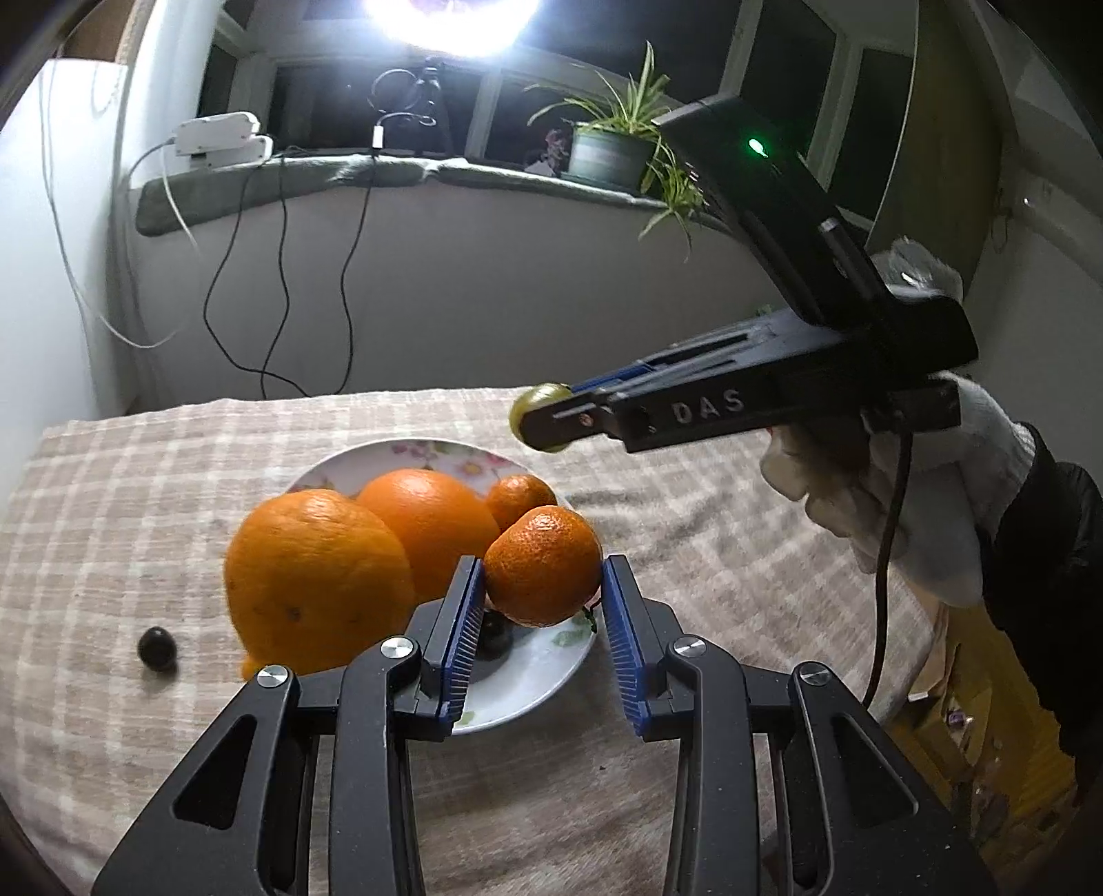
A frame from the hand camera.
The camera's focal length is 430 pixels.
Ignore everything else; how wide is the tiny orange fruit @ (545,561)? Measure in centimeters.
4 cm
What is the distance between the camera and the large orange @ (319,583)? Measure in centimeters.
11 cm
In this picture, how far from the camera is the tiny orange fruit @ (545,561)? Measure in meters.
0.11 m
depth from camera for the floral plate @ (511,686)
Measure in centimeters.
16 cm
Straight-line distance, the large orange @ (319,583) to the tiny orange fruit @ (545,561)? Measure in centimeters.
7 cm
